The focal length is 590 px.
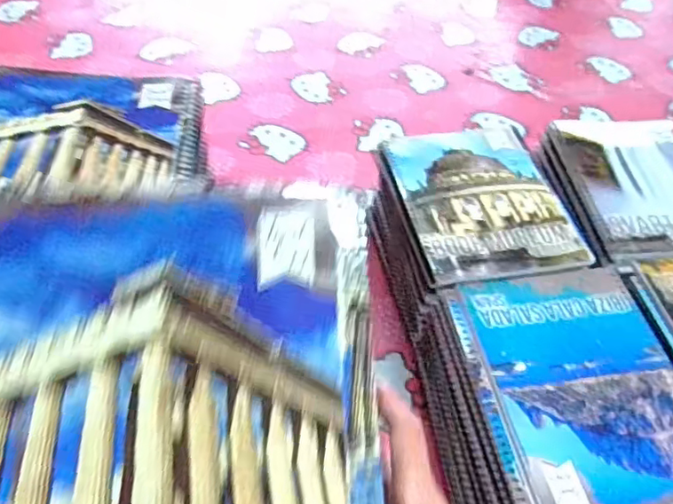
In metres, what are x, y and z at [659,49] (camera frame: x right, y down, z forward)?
(0.568, -0.357, 1.042)

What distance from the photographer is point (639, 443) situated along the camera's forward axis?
42.1 centimetres

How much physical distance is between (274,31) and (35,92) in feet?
2.08

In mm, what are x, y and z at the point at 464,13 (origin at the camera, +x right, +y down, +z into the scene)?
(233, -433, 1075)

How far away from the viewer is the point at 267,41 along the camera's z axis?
97.8 cm

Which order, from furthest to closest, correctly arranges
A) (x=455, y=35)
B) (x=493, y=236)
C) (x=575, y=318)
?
(x=455, y=35)
(x=493, y=236)
(x=575, y=318)

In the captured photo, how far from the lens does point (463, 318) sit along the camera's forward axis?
1.586 feet

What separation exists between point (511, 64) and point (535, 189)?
46.7 cm

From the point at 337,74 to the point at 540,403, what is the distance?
2.115ft

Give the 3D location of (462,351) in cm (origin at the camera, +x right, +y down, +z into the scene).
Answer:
(10.0, 8.0, 47.3)

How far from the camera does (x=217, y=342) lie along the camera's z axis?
0.24 metres

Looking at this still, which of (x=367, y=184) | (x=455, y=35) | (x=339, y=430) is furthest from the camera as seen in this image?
(x=455, y=35)

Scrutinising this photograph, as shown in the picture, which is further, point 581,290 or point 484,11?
point 484,11

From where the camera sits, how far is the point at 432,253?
0.53m

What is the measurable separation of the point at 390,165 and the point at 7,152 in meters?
0.35

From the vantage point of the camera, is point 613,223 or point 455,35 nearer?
point 613,223

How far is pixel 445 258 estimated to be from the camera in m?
0.53

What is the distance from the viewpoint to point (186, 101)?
454 mm

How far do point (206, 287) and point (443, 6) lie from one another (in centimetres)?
100.0

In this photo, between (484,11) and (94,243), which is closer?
(94,243)

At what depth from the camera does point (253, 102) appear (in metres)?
0.86

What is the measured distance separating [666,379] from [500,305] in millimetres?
134

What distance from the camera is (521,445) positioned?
0.41 m
